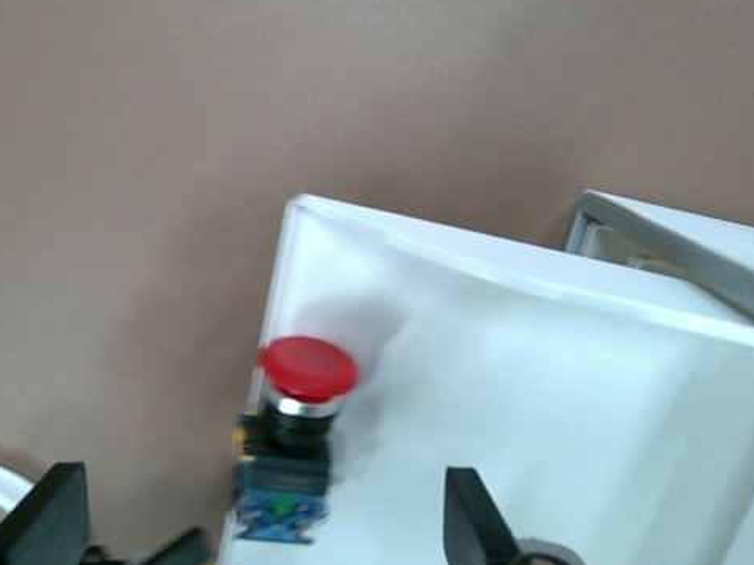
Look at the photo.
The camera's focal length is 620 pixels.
Operator: Is the red-capped button on the gripper's right or left side? Return JSON.
Robot: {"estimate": "right"}
Operator: What is the remaining forward travel for the fingers to reach the red-capped button (centimeters)? A rough figure will do. Return JSON.
Robot: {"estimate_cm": 7}
